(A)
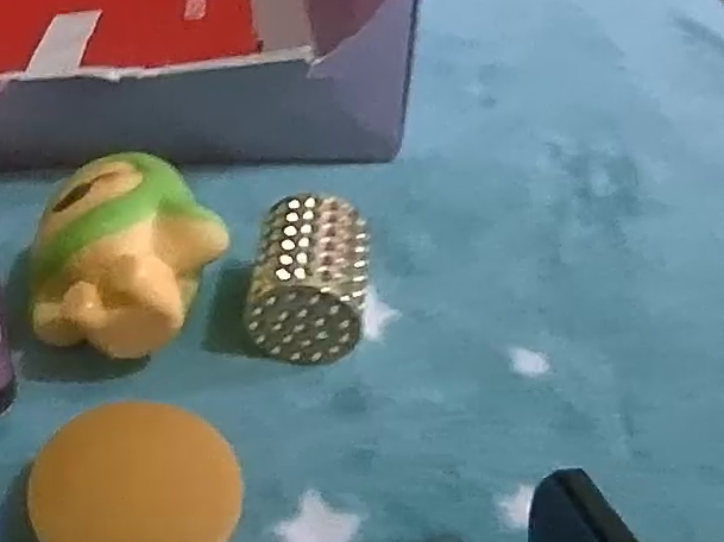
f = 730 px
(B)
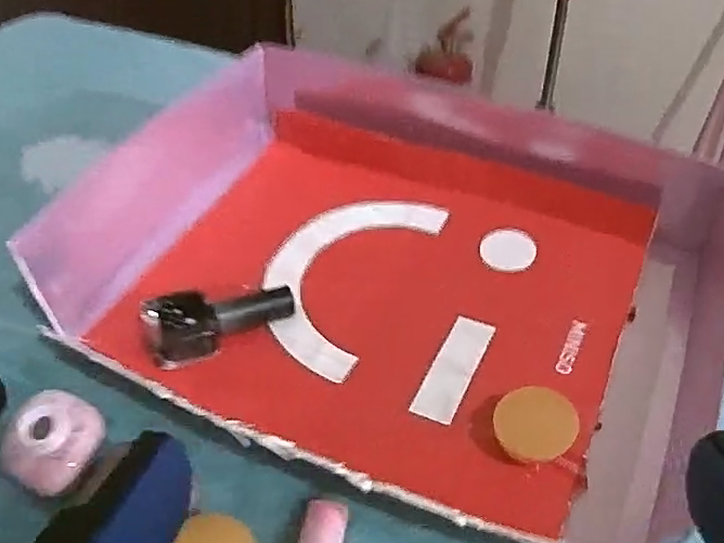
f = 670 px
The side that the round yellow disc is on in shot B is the right.
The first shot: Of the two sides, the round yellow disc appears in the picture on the left.
